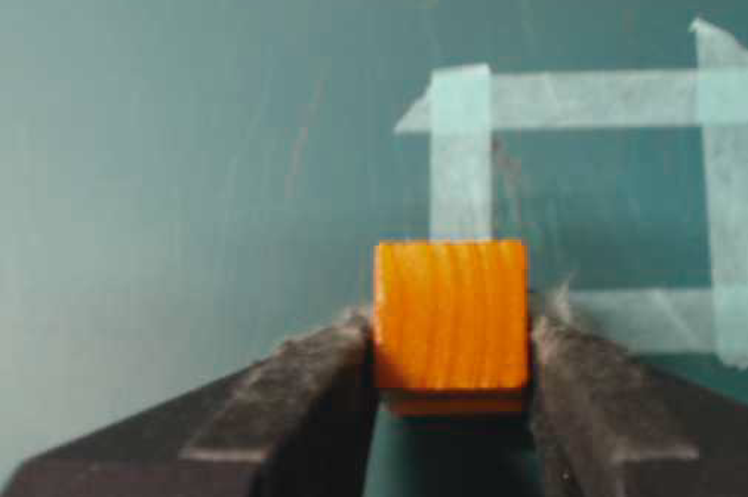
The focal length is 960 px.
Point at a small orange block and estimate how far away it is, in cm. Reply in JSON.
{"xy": [449, 330], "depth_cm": 14.5}
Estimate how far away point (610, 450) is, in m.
0.10
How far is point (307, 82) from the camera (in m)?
0.20
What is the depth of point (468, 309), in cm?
14.6
